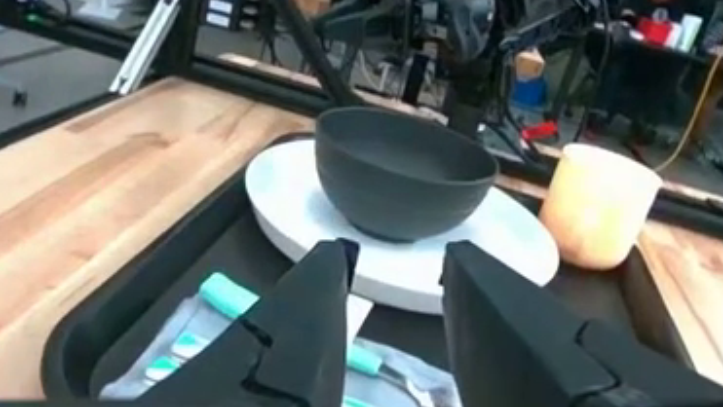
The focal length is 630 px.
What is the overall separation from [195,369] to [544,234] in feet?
1.676

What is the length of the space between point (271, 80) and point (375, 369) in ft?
1.824

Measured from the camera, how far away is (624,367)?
6.6 centimetres

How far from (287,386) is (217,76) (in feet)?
2.584

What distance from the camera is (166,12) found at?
0.752 meters

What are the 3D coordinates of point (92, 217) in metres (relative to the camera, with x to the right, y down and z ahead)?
(-0.200, 0.010, 0.469)

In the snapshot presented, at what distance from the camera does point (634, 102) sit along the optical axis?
4.330m

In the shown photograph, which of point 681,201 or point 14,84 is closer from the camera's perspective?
point 681,201

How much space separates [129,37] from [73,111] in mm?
231

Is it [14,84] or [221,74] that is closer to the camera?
[221,74]

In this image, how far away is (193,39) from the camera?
2.610 feet

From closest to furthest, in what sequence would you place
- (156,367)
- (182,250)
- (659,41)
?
(156,367), (182,250), (659,41)

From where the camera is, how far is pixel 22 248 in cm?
41.9

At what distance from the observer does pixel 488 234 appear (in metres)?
0.557

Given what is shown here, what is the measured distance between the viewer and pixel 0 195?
0.465 meters

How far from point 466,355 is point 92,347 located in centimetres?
28.3

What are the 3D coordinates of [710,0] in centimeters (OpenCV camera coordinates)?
(229.5, -133.5, 415.5)

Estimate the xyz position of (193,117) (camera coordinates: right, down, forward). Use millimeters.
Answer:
(-185, -95, 694)

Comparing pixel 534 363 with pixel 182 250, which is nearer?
pixel 534 363

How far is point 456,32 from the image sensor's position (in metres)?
0.553

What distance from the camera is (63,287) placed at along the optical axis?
1.306 ft

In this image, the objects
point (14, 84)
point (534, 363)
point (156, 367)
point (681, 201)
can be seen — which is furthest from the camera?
point (14, 84)

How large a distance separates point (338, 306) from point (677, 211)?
77.4 centimetres
